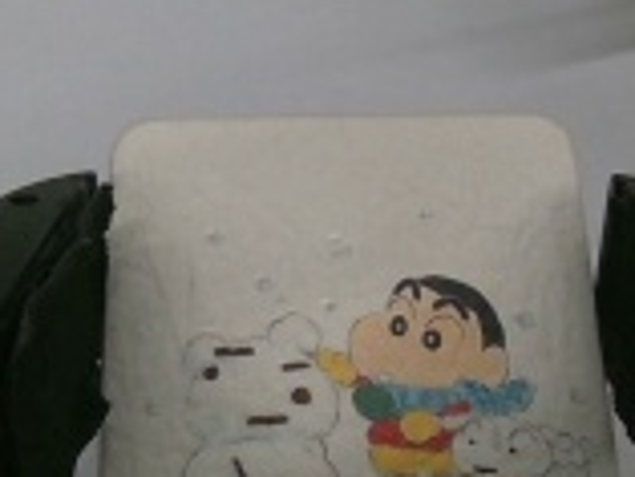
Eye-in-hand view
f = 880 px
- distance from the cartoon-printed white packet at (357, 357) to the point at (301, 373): 0.6 centimeters
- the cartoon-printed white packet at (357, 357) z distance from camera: 9.0 centimeters
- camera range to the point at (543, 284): 9.4 centimeters
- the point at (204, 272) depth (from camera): 9.2 centimeters
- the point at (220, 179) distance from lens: 9.6 centimeters
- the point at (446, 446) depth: 8.7 centimeters
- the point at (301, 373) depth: 8.9 centimeters
